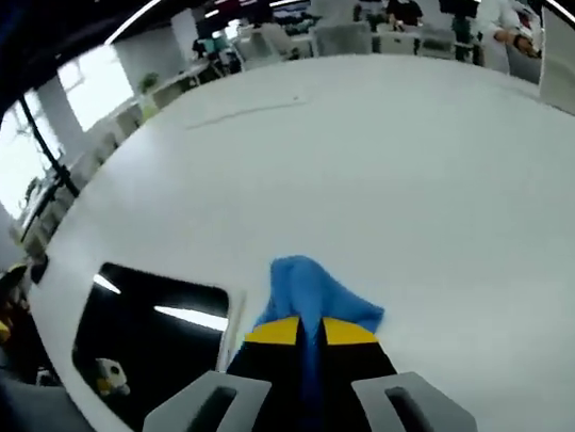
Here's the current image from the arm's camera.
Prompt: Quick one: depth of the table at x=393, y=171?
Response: Roughly 211 mm from the viewpoint.

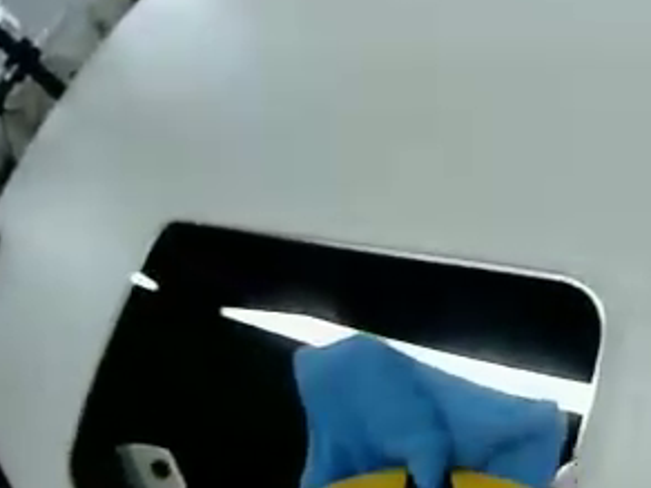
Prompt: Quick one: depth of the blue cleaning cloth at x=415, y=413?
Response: Roughly 107 mm from the viewpoint.

